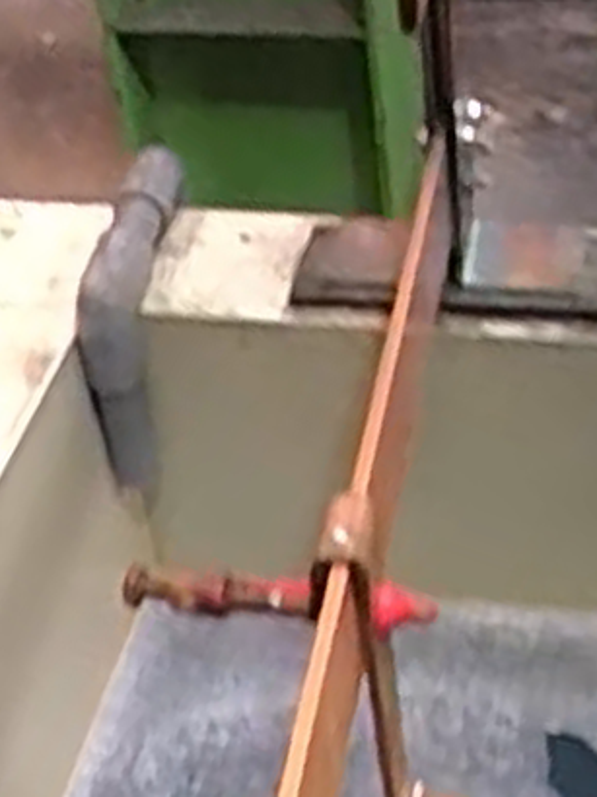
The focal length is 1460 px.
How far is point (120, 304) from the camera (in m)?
0.872
